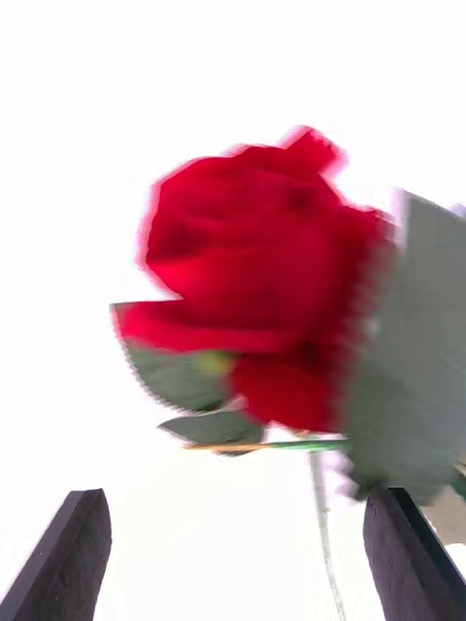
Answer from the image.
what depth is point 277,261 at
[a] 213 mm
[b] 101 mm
b
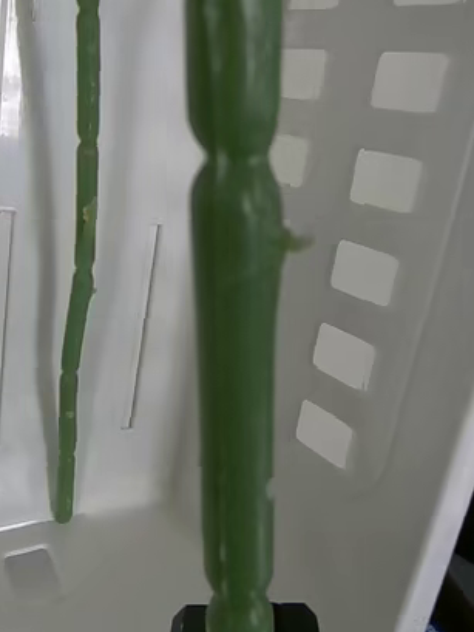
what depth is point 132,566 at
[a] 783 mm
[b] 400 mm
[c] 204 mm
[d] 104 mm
c
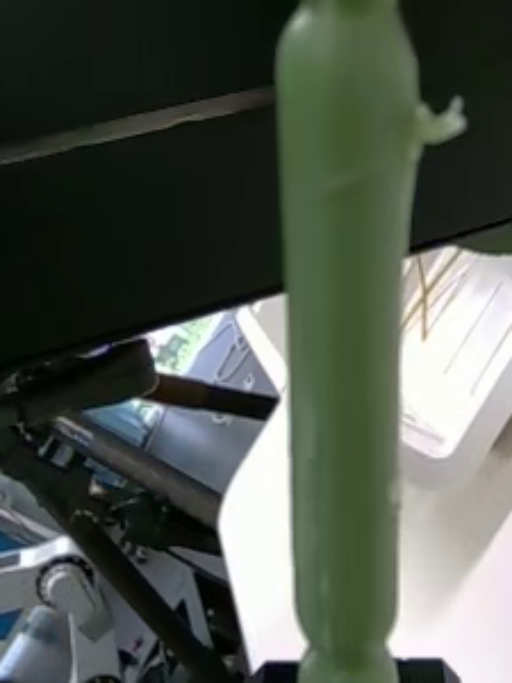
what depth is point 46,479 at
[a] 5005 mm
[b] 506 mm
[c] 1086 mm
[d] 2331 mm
c
